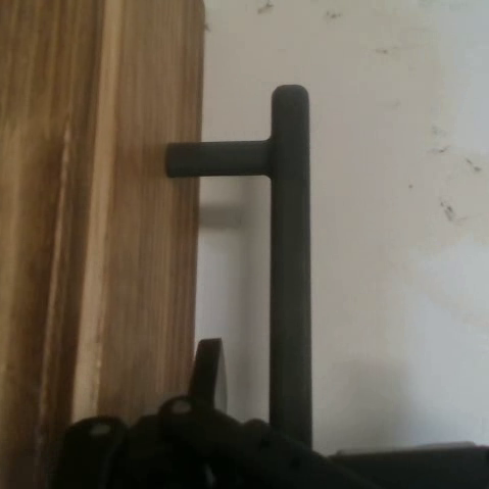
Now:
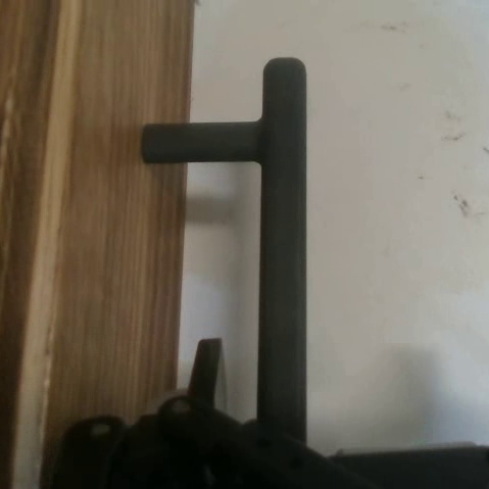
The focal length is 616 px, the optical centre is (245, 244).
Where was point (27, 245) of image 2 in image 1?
[82, 250]
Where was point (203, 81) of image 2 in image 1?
[214, 100]
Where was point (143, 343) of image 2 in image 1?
[168, 335]
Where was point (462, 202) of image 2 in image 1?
[448, 208]
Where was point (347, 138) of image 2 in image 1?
[344, 151]
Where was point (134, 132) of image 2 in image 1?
[159, 150]
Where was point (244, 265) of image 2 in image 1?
[253, 267]
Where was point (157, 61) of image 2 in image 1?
[176, 86]
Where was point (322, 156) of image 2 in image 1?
[322, 168]
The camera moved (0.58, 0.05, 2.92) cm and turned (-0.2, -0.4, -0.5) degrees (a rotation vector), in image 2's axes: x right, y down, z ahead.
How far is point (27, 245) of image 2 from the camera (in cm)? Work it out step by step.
In image 1: (82, 250)
Lens distortion: small
Corrected for the turn = (82, 250) rotated by (0.2, 0.4, 0.5) degrees = (87, 246)
Shift in x = 87 - 27 = 60 px
Pixels from centre = 87 - 245 = -158 px
Depth = (focal length * move right - pixels from centre * move ahead) / shift = (616 * 0.58 - (-158) * 2.92) / 60 = (357.28 - (-461.36)) / 60 = 818.64 / 60 = 13.6 cm
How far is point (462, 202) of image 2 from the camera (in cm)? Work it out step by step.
In image 1: (448, 208)
Lens distortion: small
Corrected for the turn = (448, 208) rotated by (0.2, 0.4, 0.5) degrees = (453, 208)
Shift in x = 453 - 462 = -9 px, too small to triangulate
Depth by eye: about 25.2 cm
